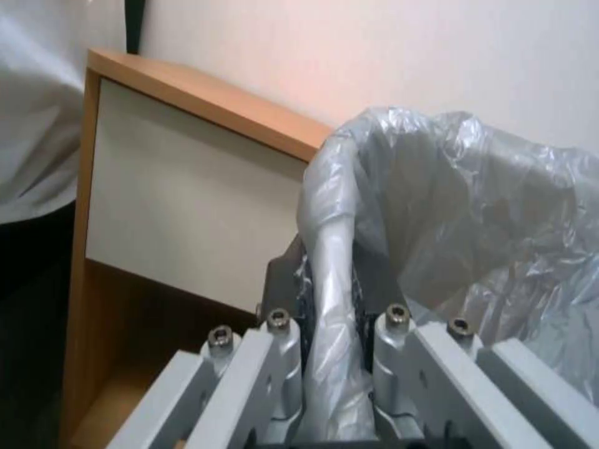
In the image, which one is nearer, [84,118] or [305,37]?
[84,118]

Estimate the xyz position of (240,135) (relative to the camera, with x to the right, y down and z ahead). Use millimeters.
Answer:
(-59, -71, 300)

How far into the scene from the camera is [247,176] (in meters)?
0.32

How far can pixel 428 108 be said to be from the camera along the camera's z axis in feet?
2.10

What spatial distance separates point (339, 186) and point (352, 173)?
11 mm

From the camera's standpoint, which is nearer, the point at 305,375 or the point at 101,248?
the point at 305,375

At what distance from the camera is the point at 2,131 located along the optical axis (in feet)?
0.89

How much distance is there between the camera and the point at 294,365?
0.10 metres

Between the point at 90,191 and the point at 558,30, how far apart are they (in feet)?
2.79

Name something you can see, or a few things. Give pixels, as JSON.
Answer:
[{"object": "film", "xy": [331, 300]}]

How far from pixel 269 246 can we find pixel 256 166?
0.07m

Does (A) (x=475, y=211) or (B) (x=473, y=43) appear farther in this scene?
(B) (x=473, y=43)

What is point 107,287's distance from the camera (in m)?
0.41

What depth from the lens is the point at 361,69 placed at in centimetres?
60.5

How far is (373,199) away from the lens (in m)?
0.15

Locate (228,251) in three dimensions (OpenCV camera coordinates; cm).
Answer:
(-7.9, 1.7, 33.6)

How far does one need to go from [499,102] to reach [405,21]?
0.25 metres

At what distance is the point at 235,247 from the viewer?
336 millimetres
